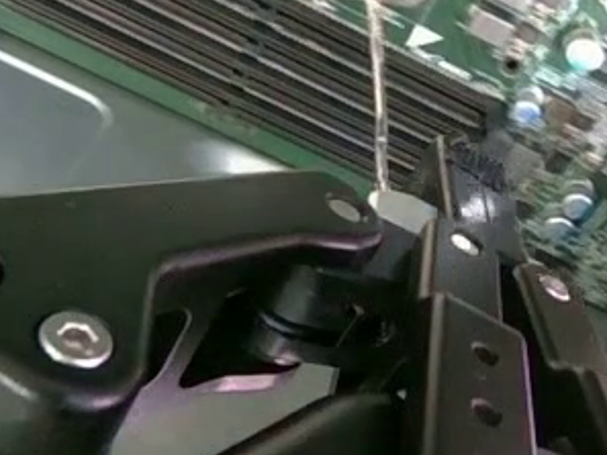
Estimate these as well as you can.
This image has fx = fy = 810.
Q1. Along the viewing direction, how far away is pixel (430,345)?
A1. Around 0.091 metres.

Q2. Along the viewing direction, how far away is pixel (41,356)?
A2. Around 0.072 metres.

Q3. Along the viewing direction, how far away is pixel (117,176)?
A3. Around 0.212 metres.

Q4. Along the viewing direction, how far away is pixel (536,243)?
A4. Around 0.231 metres.

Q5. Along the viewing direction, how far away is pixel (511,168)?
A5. Around 0.210 metres.

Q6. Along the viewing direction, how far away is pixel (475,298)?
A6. Around 0.108 metres.

